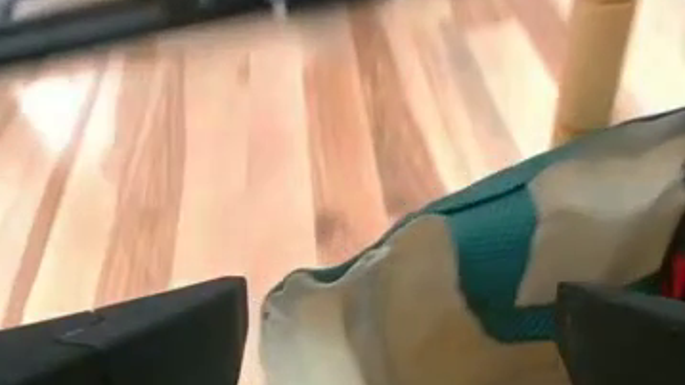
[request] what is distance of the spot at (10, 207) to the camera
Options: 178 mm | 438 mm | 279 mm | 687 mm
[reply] 438 mm
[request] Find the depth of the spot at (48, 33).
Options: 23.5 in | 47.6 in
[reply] 23.5 in
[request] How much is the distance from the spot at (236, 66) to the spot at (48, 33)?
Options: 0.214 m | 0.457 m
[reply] 0.214 m
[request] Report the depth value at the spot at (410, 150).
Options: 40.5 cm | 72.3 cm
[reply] 40.5 cm
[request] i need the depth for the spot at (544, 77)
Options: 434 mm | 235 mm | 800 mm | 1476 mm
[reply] 434 mm
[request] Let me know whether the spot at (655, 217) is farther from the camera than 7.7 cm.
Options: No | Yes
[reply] Yes
